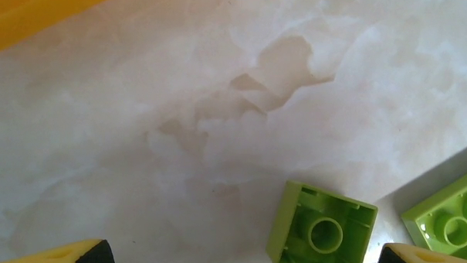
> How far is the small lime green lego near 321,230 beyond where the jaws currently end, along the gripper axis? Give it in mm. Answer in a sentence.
Moving straight along its axis, the tool tip reaches the level of the small lime green lego near 321,230 after 25 millimetres.
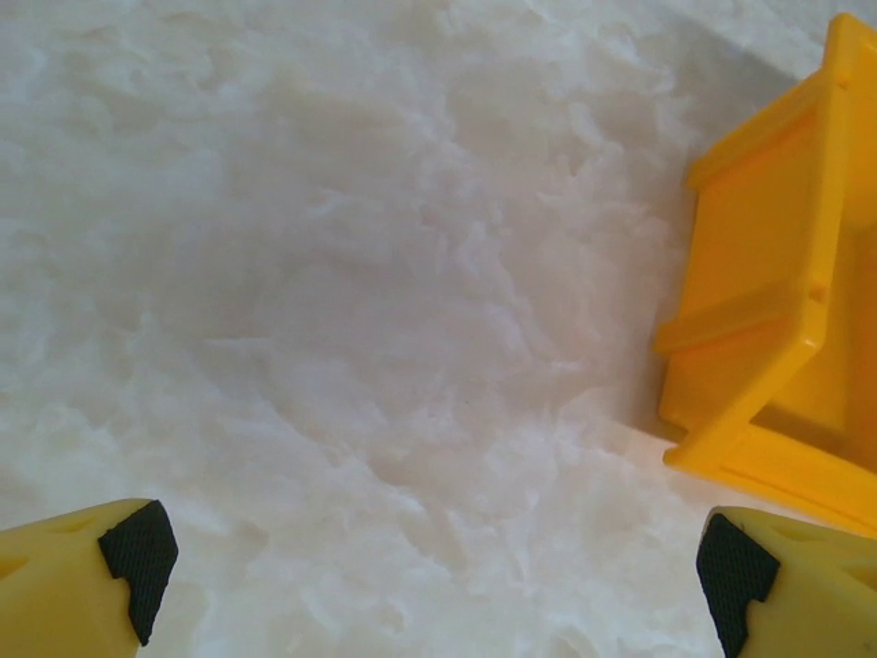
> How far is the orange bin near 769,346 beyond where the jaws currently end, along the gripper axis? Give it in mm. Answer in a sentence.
Moving straight along its axis, the tool tip reaches the level of the orange bin near 769,346 after 93 millimetres.
